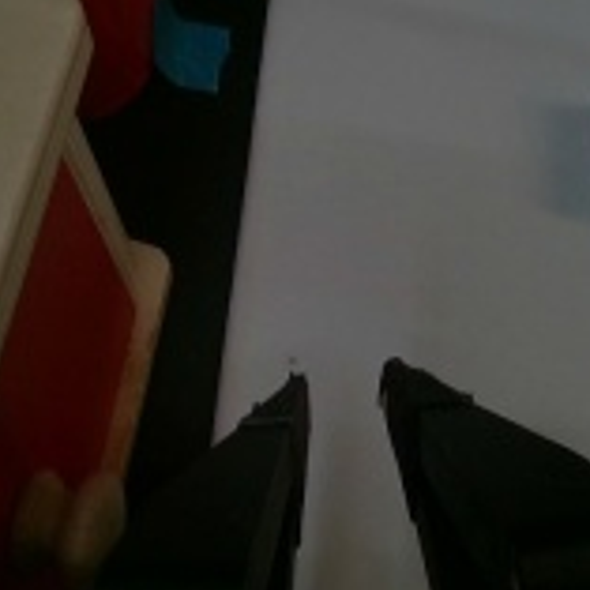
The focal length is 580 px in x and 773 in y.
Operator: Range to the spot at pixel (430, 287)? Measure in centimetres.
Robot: 20.0 centimetres.
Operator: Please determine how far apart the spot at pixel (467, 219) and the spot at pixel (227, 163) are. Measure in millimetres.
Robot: I'd say 89 millimetres.
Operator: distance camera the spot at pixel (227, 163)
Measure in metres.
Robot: 0.213 metres, roughly.
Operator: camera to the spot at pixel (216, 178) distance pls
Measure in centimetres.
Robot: Depth: 21.2 centimetres.
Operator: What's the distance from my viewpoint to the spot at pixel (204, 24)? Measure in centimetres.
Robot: 22.9 centimetres from the camera.
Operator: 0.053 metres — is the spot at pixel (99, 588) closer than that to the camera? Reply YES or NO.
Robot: NO
